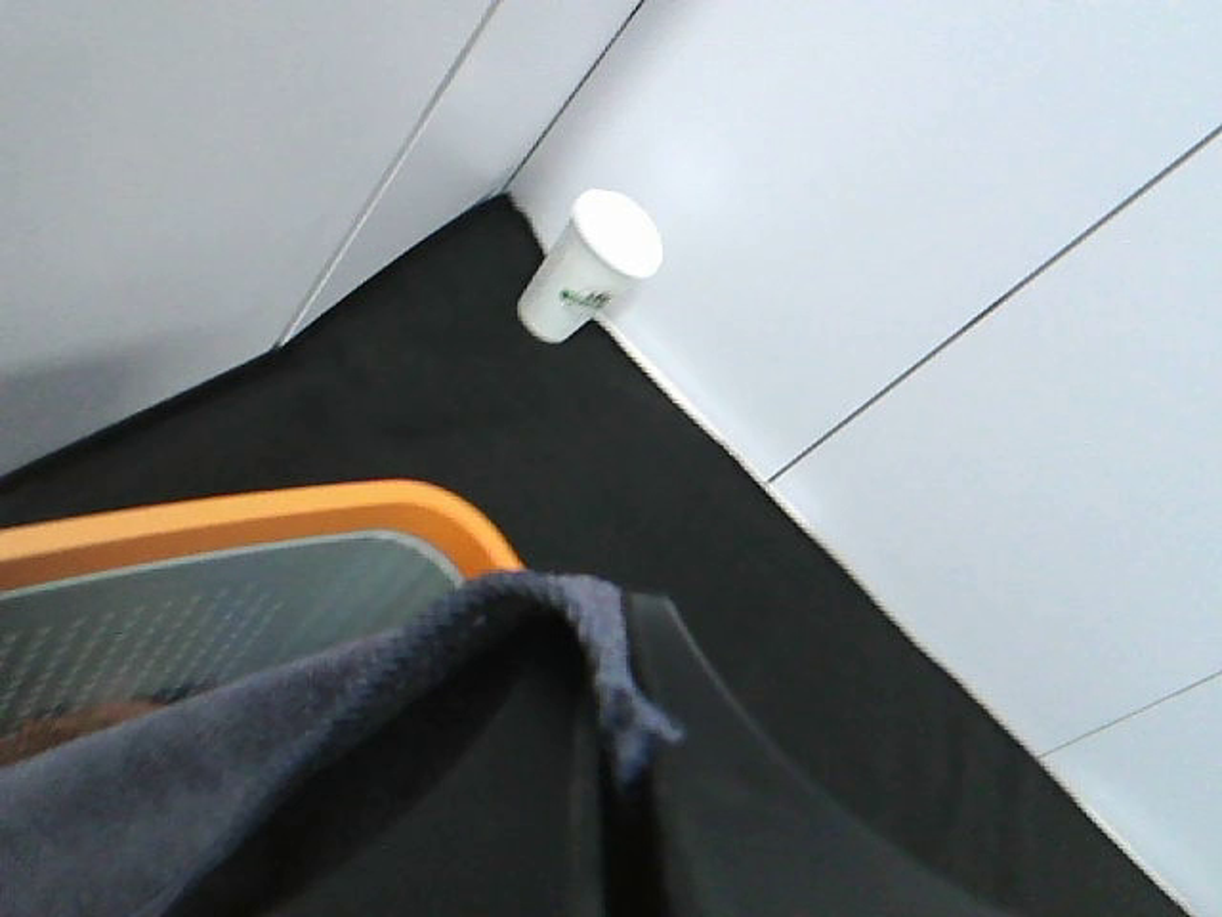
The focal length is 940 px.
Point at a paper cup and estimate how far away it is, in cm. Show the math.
Location: (608, 247)
Edge pixels: (555, 341), (635, 203)
Apparent span = √((635 − 555)² + (341 − 203)²) = 160 px
Actual span ≈ 14.1 cm
Depth = focal length × actual span / apparent span = 940 × 14.1 / 160 = 82.8 cm
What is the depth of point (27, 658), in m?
0.33
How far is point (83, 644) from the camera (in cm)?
34.7
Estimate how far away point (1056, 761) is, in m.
0.99
